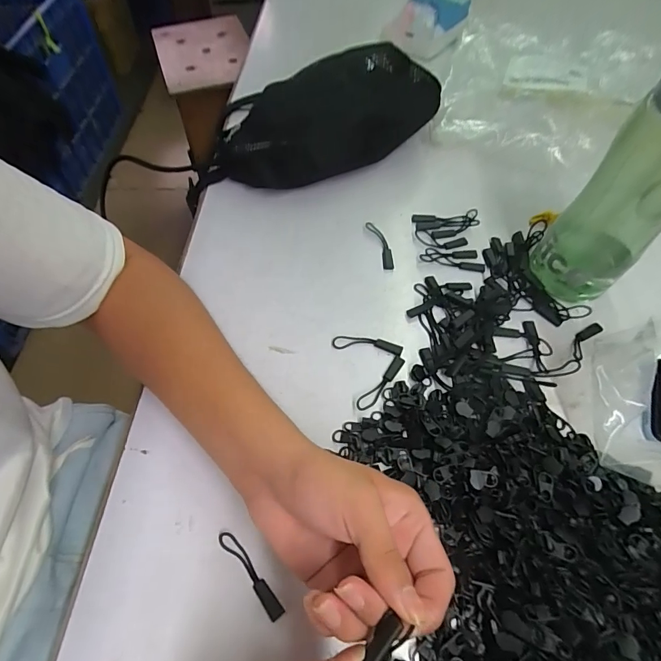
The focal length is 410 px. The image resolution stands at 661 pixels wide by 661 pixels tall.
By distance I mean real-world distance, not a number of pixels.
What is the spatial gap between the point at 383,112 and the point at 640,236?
24.8 cm

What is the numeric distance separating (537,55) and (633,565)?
2.032 ft

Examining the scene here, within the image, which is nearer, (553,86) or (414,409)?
(414,409)

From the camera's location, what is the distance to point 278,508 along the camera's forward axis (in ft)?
0.748

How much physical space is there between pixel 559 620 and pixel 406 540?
0.112m

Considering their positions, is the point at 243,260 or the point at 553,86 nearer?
the point at 243,260

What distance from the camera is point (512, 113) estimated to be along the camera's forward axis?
0.491 m

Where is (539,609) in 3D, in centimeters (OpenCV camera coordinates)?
(12.3, 16.6, 24.4)

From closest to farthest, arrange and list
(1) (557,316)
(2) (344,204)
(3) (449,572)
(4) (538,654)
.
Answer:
(3) (449,572), (4) (538,654), (1) (557,316), (2) (344,204)

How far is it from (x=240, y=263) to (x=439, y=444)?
24.7cm

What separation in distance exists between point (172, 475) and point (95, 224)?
19.5 cm

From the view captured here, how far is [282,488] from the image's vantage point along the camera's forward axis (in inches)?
8.58

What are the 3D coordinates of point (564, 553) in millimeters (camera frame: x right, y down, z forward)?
(148, 143, 265)

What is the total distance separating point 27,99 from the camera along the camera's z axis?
1.046 metres

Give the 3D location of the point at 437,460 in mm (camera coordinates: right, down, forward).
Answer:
(76, 93, 294)

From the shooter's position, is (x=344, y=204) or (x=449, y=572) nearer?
(x=449, y=572)

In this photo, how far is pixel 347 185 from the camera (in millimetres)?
459

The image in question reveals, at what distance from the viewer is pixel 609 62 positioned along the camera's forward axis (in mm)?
584

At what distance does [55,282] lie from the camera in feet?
0.820

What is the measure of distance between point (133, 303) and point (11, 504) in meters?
0.176

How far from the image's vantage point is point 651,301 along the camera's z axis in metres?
0.410

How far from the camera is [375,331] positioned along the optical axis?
364 mm

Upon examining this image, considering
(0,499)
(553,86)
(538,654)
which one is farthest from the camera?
(553,86)
